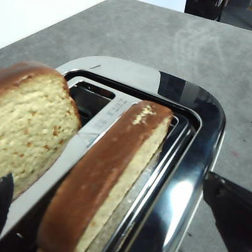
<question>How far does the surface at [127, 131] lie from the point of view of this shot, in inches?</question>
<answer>around 5.2 in</answer>
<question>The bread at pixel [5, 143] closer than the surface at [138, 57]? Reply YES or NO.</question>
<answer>YES</answer>
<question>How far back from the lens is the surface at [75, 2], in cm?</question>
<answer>around 79.1 cm</answer>
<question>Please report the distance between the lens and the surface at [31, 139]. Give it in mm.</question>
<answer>around 178 mm</answer>
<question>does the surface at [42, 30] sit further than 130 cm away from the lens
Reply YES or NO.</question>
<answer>NO</answer>
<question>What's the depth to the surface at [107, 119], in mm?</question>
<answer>around 204 mm</answer>
